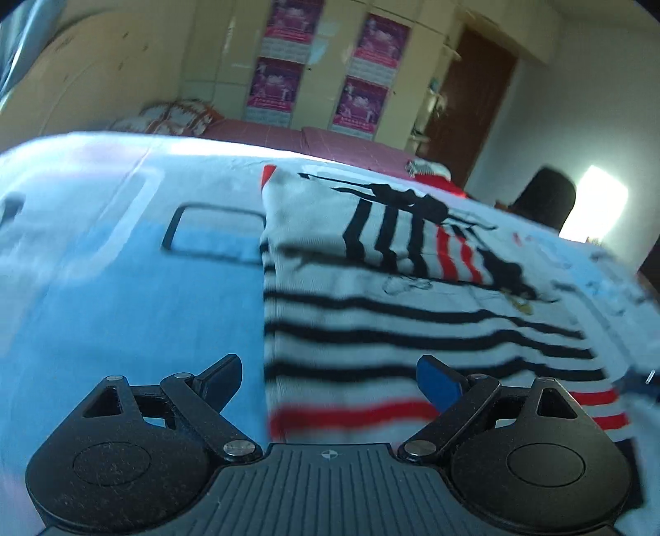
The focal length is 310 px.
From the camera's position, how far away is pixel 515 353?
9.53 inches

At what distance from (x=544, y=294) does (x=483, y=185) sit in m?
3.686

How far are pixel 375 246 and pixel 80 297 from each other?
10.56 inches

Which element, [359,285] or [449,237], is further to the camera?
[449,237]

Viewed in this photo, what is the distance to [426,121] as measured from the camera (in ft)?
9.843

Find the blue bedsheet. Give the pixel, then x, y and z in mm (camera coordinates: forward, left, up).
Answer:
[123, 297], at (177, 141, -10)

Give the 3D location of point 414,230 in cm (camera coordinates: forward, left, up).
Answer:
(37.6, -10.7, 6.7)

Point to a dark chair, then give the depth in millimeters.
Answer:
(544, 198), 2341 millimeters

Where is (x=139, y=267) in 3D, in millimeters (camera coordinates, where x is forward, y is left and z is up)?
(205, 145, 12)

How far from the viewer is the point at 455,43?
235.6cm

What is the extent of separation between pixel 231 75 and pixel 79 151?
7.663 feet

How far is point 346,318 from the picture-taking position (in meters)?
0.226

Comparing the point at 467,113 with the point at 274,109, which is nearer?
the point at 274,109

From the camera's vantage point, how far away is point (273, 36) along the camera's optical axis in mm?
1884

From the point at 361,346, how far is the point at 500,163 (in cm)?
382.0

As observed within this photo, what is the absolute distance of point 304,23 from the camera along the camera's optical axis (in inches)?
72.60

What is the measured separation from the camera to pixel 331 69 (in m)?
2.172

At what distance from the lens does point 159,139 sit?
1.434 feet

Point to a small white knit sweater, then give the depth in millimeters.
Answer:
(392, 313), 244 millimeters

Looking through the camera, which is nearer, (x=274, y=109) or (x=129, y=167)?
(x=129, y=167)

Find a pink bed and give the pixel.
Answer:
[297,137]
